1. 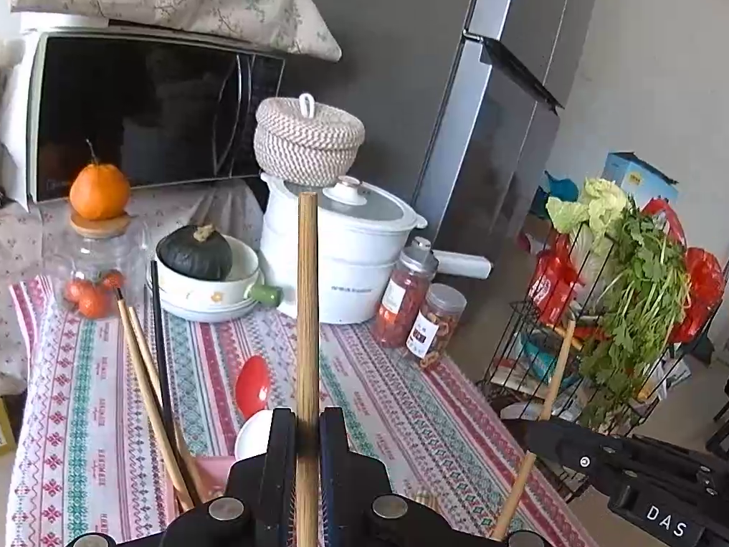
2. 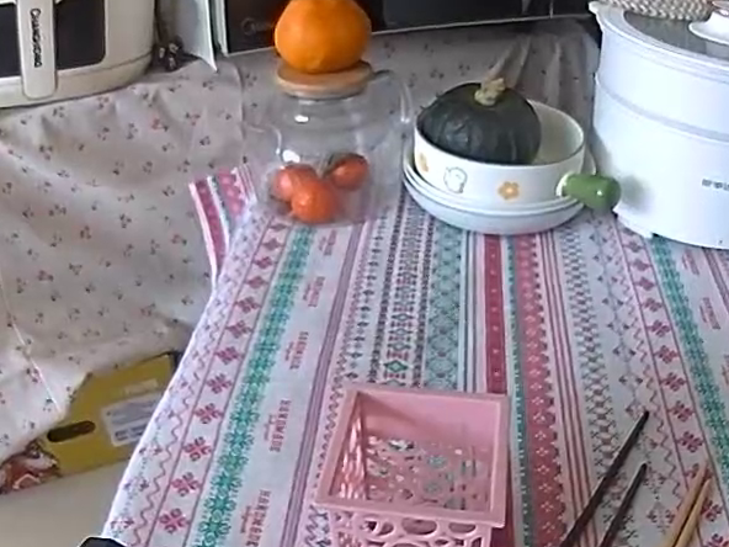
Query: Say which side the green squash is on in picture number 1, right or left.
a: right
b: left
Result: b
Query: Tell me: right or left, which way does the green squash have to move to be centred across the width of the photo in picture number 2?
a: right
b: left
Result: b
